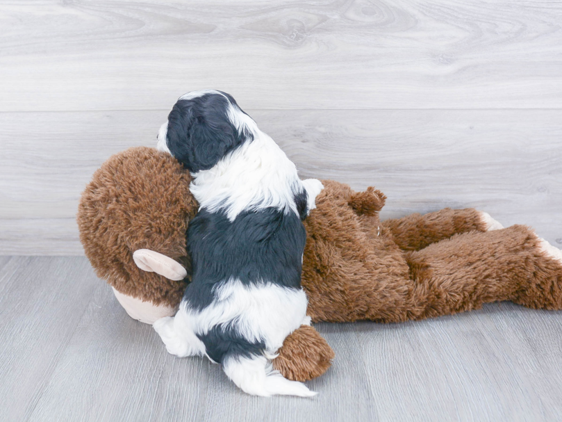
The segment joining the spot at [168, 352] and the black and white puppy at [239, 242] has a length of 0.154 m.
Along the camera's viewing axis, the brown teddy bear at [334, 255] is 0.692 m out.
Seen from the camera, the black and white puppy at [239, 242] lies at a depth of 0.610 m.
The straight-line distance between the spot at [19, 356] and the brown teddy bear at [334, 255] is 0.347 m.
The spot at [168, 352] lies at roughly 0.671 m from the camera.
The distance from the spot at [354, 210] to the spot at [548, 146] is 0.265 m.
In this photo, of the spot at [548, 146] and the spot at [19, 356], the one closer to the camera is the spot at [19, 356].
